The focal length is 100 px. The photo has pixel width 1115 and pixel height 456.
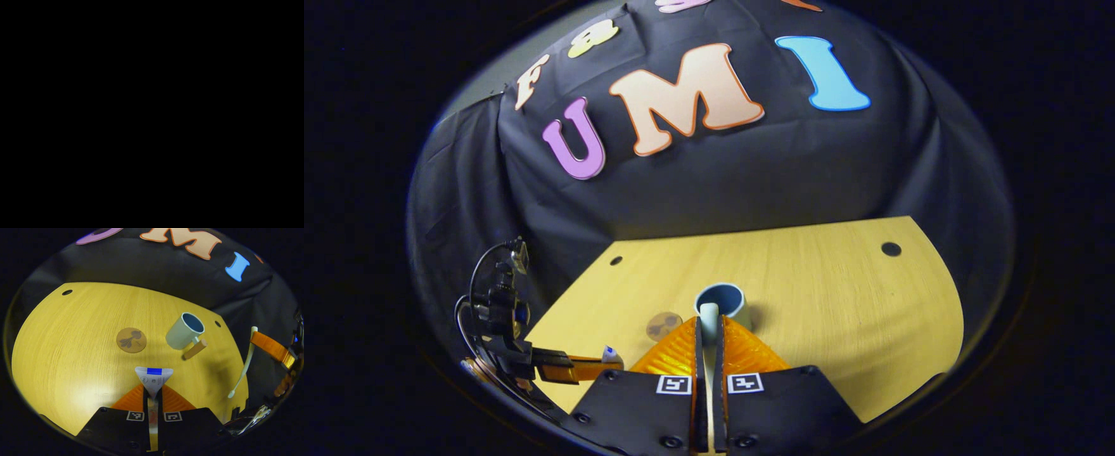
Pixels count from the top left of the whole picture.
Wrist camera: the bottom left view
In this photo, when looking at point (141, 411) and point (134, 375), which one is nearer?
point (141, 411)

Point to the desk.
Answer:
[62,354]

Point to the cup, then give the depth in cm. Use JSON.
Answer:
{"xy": [184, 331], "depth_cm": 20.7}

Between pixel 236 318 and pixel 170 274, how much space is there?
0.501 m

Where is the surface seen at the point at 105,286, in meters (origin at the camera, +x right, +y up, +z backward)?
(-0.196, 0.261, -0.331)

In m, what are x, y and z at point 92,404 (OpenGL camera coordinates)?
(-0.115, -0.135, -0.133)

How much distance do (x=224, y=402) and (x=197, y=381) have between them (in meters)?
0.159

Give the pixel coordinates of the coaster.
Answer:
[131,340]

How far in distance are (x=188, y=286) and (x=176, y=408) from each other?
484 millimetres

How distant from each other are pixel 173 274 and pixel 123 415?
47.3 cm

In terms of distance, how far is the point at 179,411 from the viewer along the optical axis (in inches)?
2.70

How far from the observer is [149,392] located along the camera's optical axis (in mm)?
111

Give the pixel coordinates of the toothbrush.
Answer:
[250, 354]

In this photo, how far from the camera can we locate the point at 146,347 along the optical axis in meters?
0.242

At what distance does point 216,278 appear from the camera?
30.6 cm

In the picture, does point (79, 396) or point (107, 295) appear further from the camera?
point (107, 295)

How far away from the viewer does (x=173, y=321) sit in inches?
13.03

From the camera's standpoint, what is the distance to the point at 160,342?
10.41 inches

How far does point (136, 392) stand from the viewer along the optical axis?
0.361ft

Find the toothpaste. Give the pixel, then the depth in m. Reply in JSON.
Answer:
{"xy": [154, 379], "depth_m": 0.112}

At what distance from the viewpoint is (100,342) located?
212mm
